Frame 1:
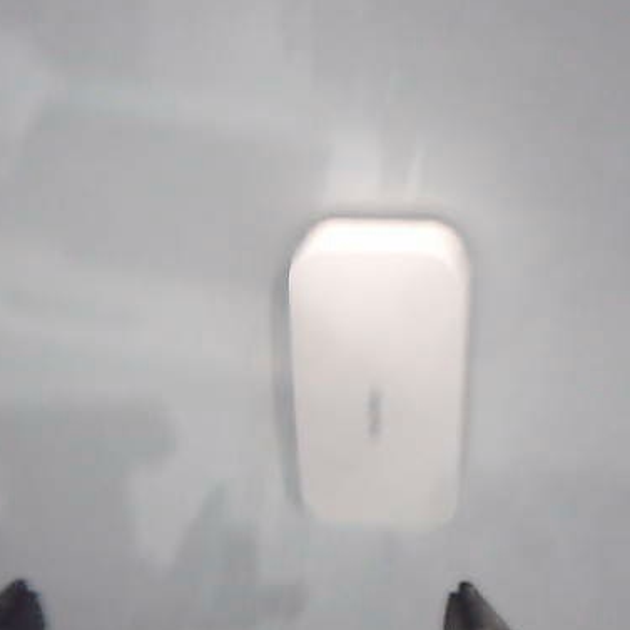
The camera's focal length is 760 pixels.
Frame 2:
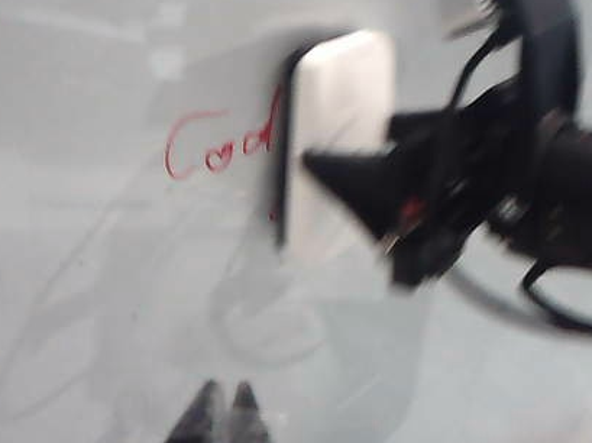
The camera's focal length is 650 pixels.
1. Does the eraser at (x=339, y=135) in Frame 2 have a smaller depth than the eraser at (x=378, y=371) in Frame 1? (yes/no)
no
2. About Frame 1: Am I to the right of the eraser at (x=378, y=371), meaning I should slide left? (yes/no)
no
